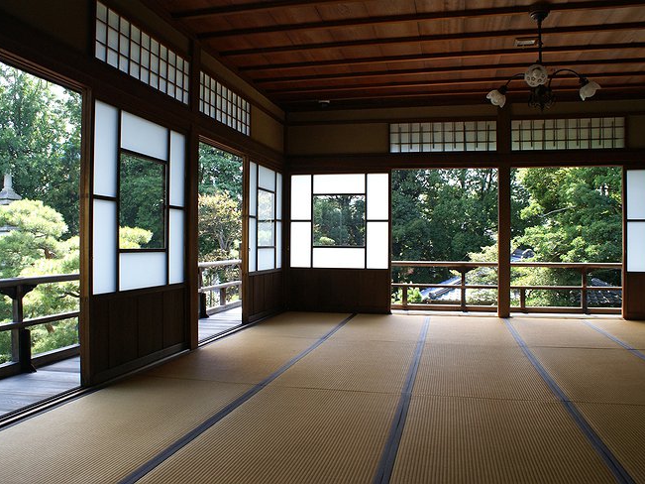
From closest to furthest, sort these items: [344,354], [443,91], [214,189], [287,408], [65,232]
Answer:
[287,408] < [344,354] < [443,91] < [65,232] < [214,189]

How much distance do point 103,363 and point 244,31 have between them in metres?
3.28

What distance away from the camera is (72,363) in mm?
4501

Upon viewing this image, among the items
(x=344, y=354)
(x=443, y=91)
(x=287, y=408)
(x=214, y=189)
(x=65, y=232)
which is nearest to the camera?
(x=287, y=408)

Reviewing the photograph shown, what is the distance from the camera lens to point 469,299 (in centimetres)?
1270

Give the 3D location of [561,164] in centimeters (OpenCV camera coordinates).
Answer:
(337, -110, 735)

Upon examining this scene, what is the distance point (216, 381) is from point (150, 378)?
0.54 metres

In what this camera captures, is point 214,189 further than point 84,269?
Yes

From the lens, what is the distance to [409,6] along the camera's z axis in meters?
4.49

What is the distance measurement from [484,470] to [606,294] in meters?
11.2

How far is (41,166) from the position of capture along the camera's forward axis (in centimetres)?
976

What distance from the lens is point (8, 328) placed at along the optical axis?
4.06 meters

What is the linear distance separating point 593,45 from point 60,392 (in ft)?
19.0

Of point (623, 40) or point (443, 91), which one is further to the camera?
point (443, 91)

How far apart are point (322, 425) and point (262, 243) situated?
4.40m

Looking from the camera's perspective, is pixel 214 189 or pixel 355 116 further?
pixel 214 189

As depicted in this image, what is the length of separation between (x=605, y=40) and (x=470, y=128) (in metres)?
2.49

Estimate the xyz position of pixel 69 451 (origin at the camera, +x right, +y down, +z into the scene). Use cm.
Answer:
(-124, 103, 254)

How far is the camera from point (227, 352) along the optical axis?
4.96 meters

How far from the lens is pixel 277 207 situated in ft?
25.5

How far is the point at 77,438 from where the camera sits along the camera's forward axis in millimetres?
2718

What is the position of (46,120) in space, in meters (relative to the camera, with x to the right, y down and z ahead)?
(-5.42, -2.38, 10.16)

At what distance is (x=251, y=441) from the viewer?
2708 mm
